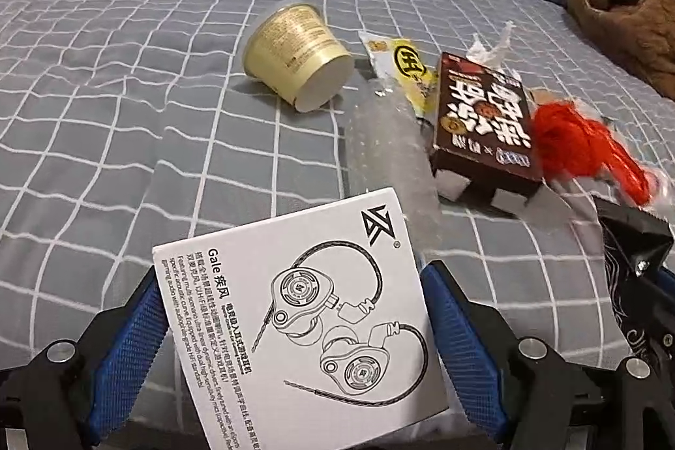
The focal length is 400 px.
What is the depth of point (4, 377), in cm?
6.3
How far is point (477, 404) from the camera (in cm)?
7.0
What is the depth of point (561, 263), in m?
0.245
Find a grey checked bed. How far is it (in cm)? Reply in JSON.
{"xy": [71, 109], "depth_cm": 30.4}
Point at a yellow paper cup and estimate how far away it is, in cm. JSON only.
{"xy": [299, 54], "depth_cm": 30.3}
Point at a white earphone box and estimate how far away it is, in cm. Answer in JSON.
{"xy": [306, 331], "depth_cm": 9.8}
